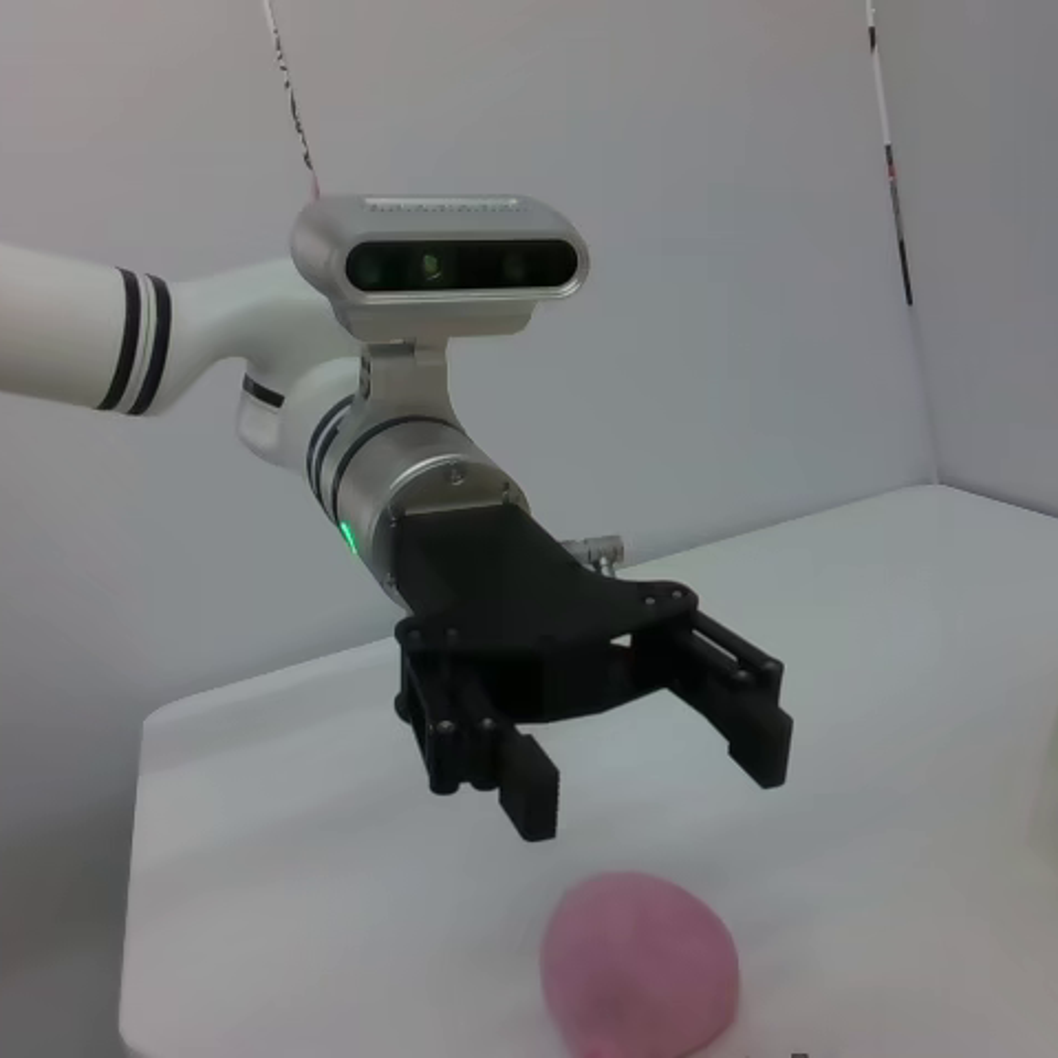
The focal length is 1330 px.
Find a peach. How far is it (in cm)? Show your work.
Pixel: (638, 968)
Edges: (541, 964), (737, 964)
Span in pixels = 737 - 541 = 196 px
Real span ≈ 7.4 cm
Depth = focal length × real span / span in pixels = 1330 × 7.4 / 196 = 50.2 cm
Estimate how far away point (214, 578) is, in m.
0.908
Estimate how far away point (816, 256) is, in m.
0.977
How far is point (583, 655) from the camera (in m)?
0.355
